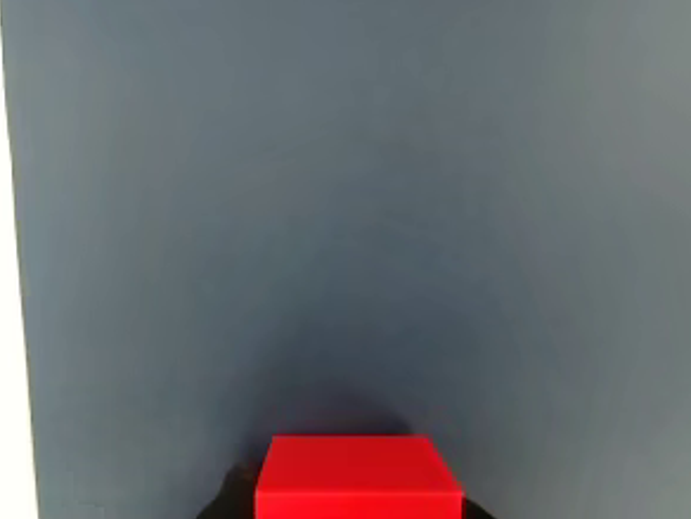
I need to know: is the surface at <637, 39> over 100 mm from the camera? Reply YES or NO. YES
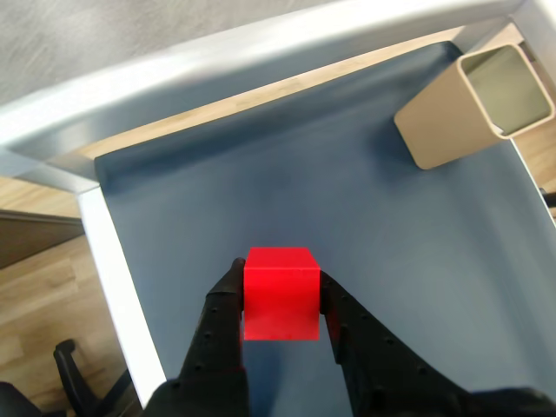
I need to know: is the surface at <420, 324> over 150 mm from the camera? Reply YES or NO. YES
